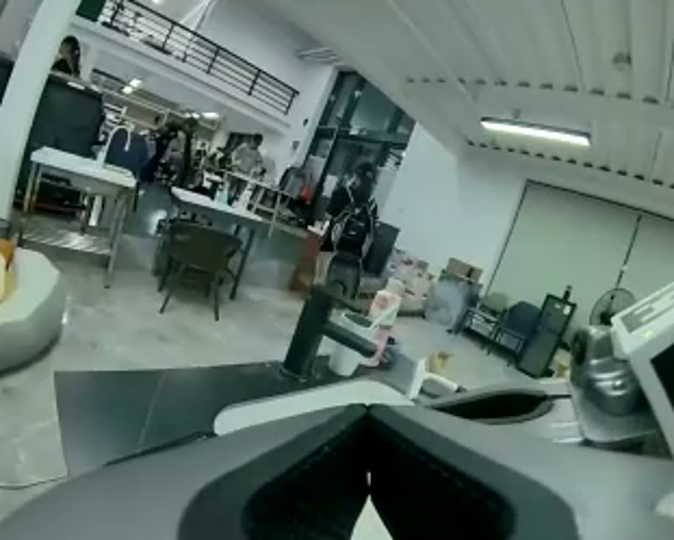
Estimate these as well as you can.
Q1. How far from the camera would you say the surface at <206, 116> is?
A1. That's 6.28 m.

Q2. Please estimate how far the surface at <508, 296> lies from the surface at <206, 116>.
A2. 6.61 m or so.

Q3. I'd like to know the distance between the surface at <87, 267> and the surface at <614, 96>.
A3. Best guess: 4.55 m.

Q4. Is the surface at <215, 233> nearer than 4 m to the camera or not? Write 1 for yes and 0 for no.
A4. 1

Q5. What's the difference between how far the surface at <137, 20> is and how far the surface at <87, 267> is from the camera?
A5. The surface at <137, 20> is 2.34 m farther back.

